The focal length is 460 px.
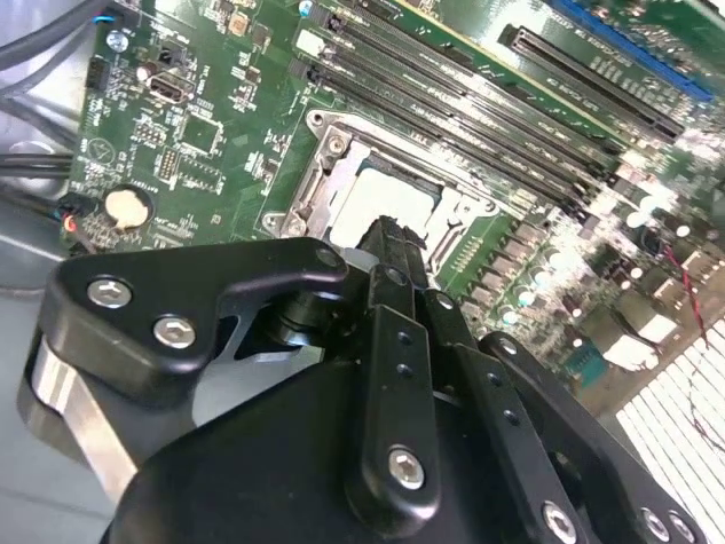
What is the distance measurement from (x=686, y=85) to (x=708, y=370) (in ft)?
0.426

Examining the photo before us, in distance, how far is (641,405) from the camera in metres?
0.237

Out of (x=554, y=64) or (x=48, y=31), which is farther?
(x=554, y=64)

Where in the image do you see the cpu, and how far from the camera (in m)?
(384, 197), 0.215 m

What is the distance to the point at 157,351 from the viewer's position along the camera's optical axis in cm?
6.4

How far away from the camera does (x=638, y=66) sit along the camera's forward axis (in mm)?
194

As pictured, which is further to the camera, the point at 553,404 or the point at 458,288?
the point at 458,288

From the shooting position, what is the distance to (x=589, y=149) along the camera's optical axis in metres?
0.211

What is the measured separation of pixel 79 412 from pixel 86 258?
24mm

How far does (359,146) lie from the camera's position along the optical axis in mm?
204

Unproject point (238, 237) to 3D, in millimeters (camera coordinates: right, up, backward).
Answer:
(-64, 18, -234)

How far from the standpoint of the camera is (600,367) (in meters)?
0.266

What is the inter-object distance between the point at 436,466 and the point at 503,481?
1.2 cm

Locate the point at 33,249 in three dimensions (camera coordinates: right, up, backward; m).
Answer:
(-0.167, 0.012, -0.227)

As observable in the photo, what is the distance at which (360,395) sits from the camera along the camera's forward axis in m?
0.075

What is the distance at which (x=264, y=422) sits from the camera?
67 millimetres

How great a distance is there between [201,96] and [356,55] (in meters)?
0.071

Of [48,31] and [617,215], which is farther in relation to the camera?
[617,215]
